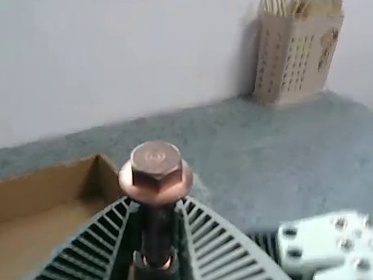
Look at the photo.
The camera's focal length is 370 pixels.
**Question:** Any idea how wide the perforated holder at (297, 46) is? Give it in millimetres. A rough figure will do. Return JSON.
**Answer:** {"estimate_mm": 137}

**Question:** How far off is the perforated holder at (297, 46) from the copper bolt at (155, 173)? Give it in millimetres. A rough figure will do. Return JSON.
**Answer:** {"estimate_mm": 588}

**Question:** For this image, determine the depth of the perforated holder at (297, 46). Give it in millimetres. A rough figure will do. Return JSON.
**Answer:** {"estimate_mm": 616}

